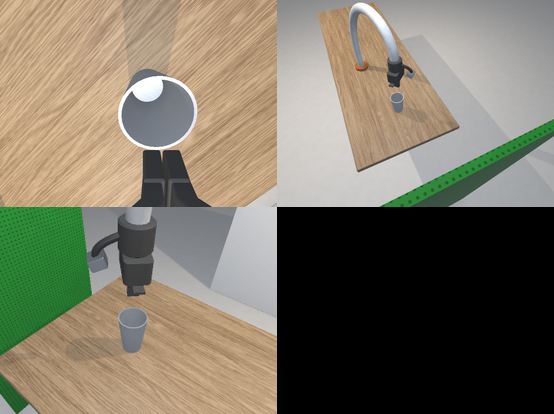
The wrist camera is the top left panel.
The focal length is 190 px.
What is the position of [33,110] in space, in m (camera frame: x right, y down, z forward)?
(-0.154, 0.011, 0.282)

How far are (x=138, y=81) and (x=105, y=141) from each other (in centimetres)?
16.9

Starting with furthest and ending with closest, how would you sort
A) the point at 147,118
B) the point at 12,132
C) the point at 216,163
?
the point at 216,163 → the point at 12,132 → the point at 147,118

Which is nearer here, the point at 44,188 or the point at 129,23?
the point at 129,23

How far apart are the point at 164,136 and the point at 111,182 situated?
0.182 meters

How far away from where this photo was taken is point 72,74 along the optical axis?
0.875ft

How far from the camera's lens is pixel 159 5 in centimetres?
24.4

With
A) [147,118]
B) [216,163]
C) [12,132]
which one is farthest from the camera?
[216,163]

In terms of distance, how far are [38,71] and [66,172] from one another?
0.558ft

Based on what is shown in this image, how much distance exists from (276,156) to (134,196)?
255mm

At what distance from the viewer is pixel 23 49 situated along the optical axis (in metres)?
0.254

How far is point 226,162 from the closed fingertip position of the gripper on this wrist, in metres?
0.279

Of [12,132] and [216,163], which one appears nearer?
[12,132]

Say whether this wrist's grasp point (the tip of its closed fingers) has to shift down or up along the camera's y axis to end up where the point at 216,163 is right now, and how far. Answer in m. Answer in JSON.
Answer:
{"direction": "down", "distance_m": 0.068}

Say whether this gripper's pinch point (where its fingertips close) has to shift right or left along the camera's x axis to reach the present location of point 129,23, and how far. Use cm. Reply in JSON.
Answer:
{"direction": "left", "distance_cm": 2.2}

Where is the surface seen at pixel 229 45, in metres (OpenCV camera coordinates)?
(0.124, -0.080, 0.264)

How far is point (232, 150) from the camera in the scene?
0.320m

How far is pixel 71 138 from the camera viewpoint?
29.9cm

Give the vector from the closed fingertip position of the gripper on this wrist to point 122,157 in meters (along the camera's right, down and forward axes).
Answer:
(-0.037, 0.055, 0.220)

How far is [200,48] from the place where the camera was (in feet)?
0.865

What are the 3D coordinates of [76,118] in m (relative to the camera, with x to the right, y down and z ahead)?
(-0.092, 0.022, 0.289)

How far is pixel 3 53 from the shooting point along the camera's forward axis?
0.254 metres

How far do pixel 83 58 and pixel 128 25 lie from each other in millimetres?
75

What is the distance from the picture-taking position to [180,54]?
0.265 m

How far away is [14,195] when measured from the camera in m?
0.330

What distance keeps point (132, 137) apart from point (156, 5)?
0.171m
